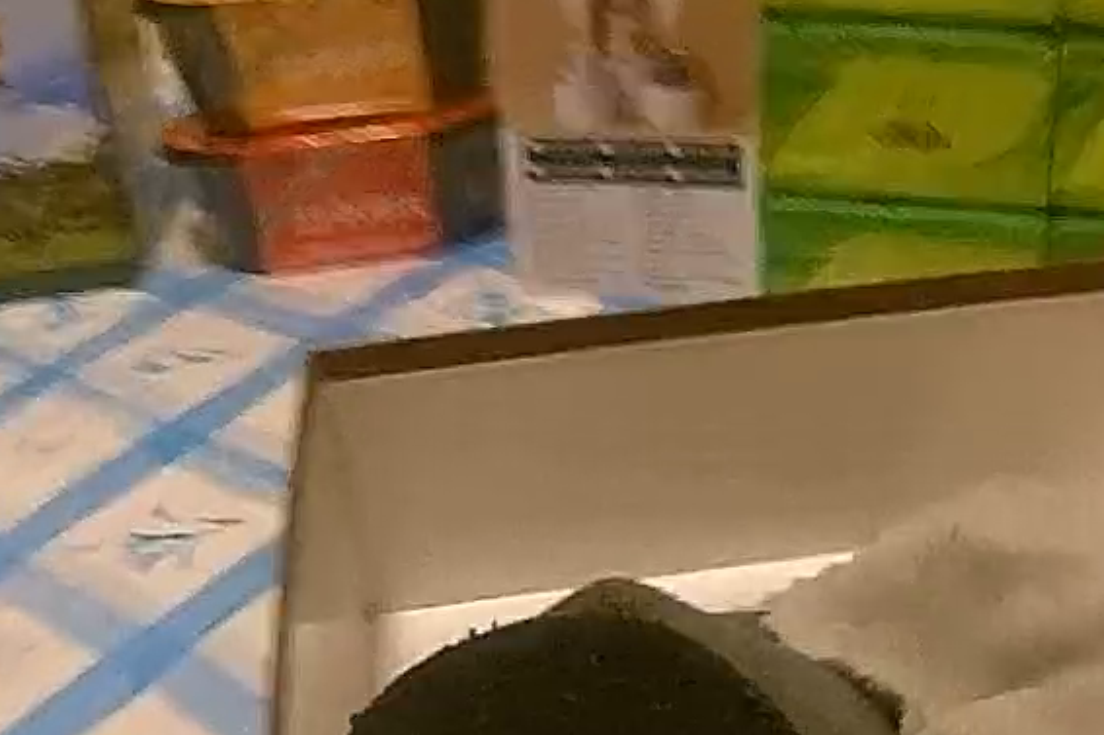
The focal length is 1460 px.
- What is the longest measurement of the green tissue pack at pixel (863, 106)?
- It measures roughly 12.9 centimeters.
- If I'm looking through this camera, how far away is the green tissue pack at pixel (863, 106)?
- Around 61.6 centimeters.
